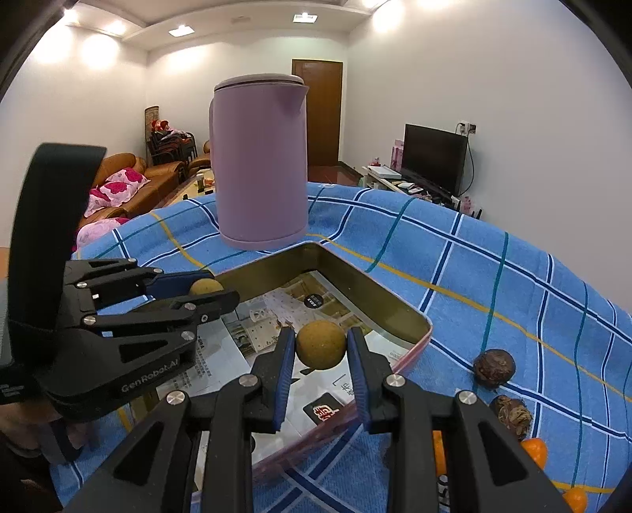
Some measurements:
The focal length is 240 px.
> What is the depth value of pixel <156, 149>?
Around 285.7 cm.
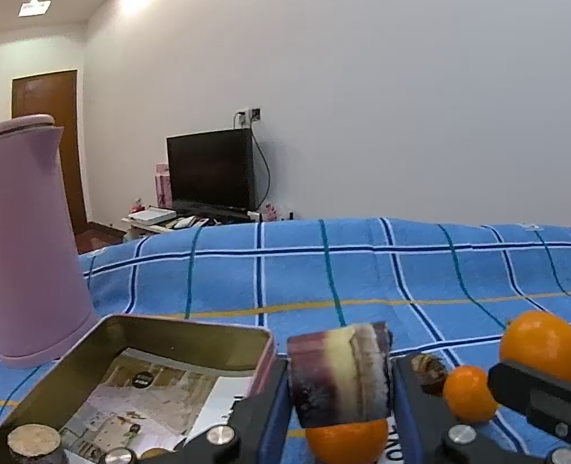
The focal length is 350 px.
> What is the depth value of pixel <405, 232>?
Around 40.8 cm.
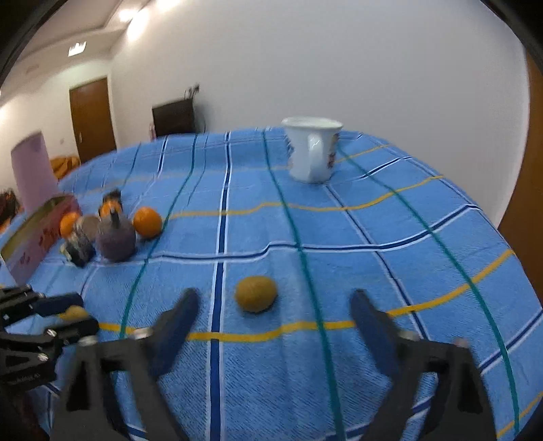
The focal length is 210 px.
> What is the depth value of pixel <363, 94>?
Around 89.7 cm.
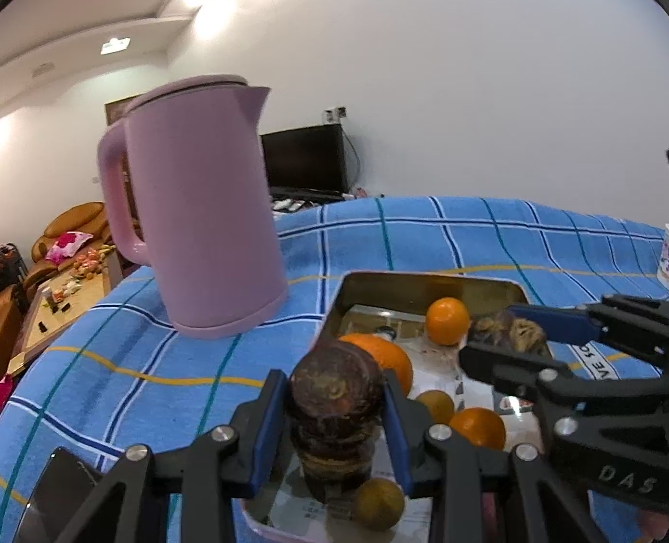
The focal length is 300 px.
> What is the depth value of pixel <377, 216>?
Around 36.7 cm.
